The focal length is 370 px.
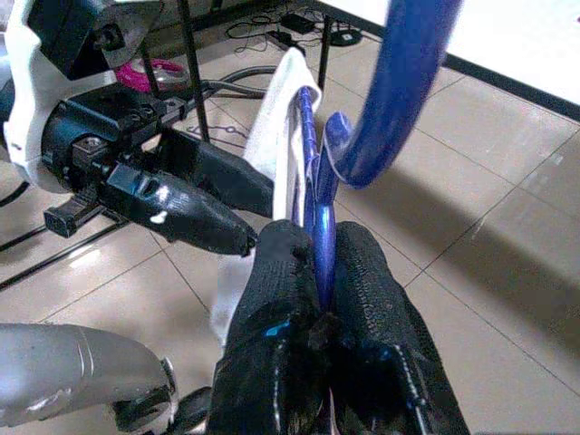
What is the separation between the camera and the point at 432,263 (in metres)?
1.116

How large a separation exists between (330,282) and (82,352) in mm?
473

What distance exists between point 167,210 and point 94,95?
68mm

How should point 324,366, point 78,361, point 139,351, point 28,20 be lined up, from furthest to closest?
1. point 139,351
2. point 78,361
3. point 28,20
4. point 324,366

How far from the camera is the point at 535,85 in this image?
0.401m

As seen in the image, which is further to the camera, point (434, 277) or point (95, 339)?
point (434, 277)

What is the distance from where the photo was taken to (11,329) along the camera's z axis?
387 millimetres

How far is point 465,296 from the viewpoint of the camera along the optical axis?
41.08 inches

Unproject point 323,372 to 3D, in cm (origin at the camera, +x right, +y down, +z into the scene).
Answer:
(0.6, 2.7, 6.2)

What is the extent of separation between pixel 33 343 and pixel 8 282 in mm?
927

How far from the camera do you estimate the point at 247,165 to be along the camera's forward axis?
193 millimetres

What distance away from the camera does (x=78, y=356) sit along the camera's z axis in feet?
1.412

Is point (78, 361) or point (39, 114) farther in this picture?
point (78, 361)

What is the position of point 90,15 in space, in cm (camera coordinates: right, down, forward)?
(-7.3, -7.3, 13.1)

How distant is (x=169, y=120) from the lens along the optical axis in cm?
18.9

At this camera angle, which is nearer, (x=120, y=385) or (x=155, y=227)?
(x=155, y=227)

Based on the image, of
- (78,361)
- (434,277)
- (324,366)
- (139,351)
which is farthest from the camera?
(434,277)

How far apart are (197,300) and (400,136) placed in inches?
42.00

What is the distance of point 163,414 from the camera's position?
0.590 metres

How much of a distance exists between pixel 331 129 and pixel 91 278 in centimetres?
123.7

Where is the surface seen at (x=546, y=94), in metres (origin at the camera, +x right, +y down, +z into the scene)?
(0.275, -0.132, 0.392)

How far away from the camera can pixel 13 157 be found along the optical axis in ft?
0.550

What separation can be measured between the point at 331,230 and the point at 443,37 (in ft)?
0.140
